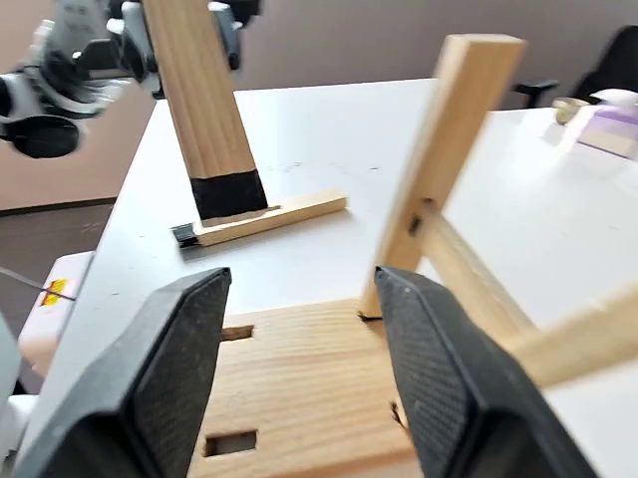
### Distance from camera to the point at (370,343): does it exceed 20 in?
nope

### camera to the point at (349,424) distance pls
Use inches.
The point at (349,424) sits about 8.1 in away.

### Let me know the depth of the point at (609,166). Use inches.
Looks like 20.3 in.

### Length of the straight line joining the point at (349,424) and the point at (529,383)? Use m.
My estimate is 0.179 m.

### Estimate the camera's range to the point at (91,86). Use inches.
Looks like 11.1 in.

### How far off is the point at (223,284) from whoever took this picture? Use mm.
Somewhere near 98 mm.

